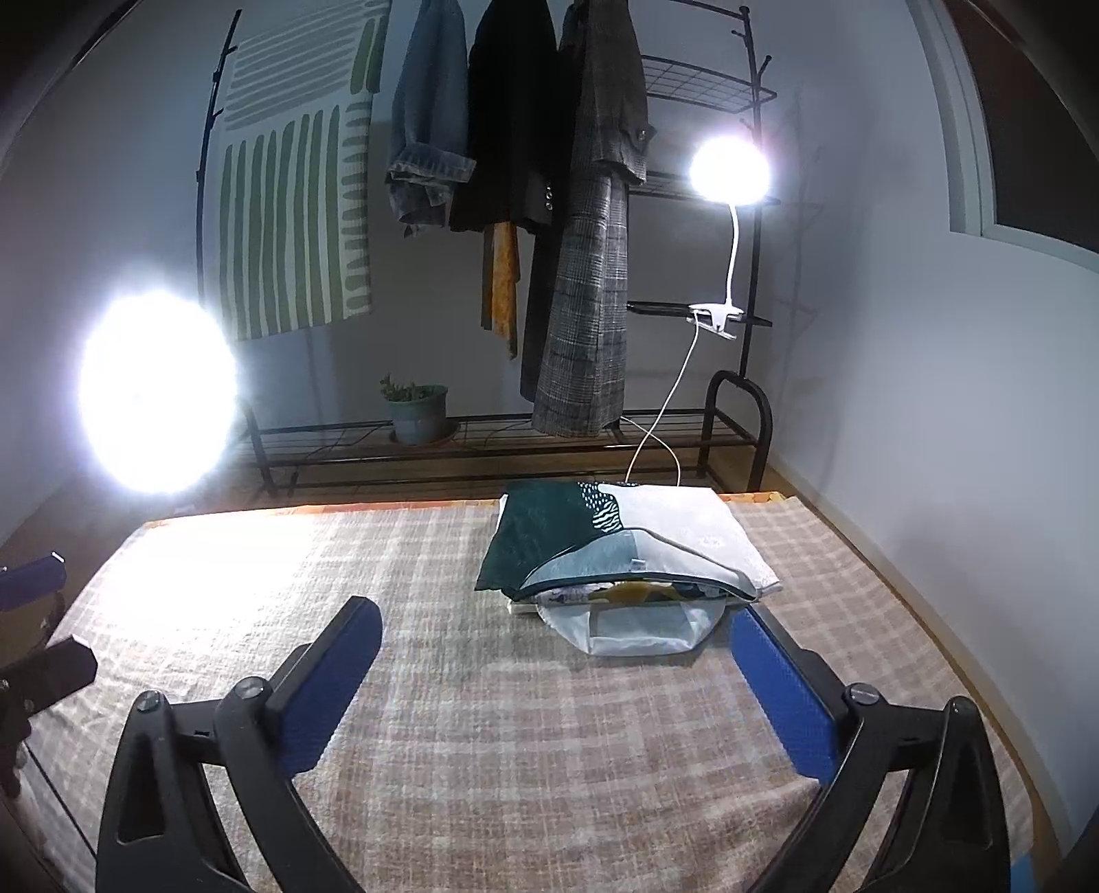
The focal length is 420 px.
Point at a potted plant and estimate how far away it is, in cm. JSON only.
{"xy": [417, 407], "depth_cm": 90.4}
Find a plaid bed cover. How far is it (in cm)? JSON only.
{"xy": [567, 758], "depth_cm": 22.0}
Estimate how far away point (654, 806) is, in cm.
18.2
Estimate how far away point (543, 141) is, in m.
0.506
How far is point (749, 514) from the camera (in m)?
0.527
